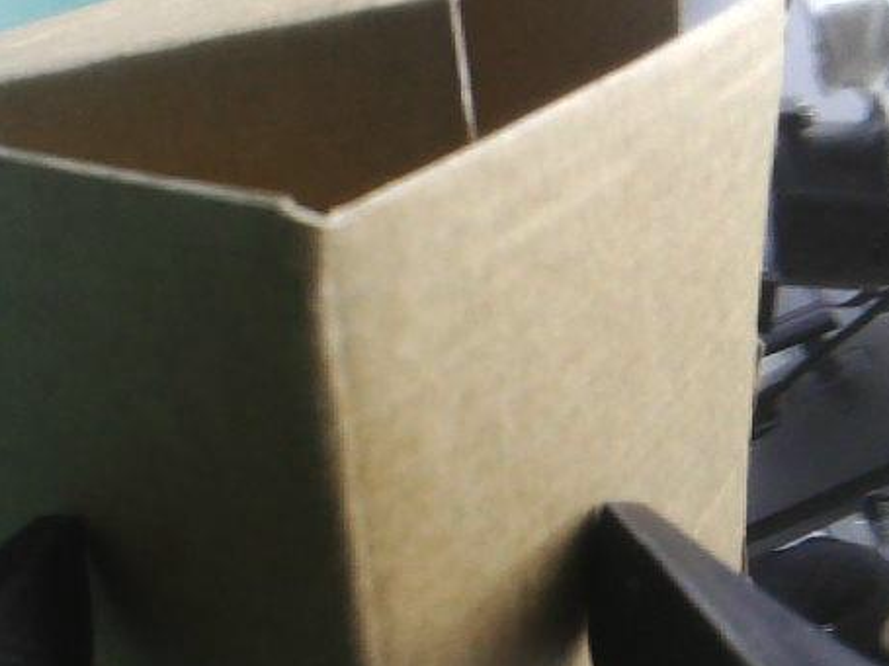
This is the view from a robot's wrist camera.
**Left or right: where is the box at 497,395 relative to the jaws? Tell me briefly.**
Right, as far as I can tell.

**What is the depth value of the box? Tell me briefly.**
The camera is 9.3cm from the box.

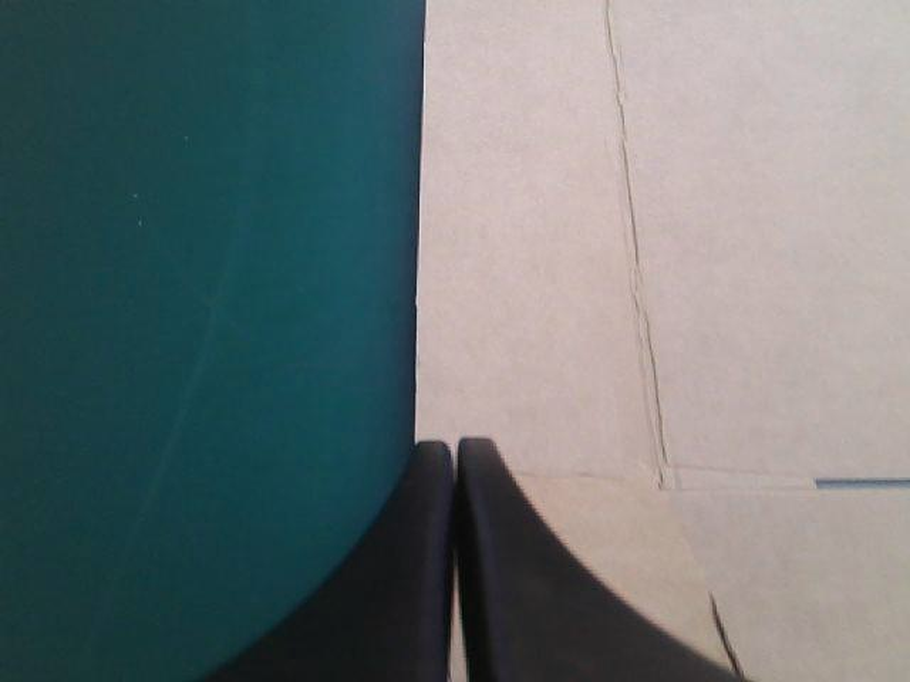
**Left or right: where is the box at 683,256 relative to the jaws? Tell me briefly.**
Right, as far as I can tell.

**What is the depth value of the box at 683,256? Tell me briefly.**
The camera is 31.2cm from the box at 683,256.

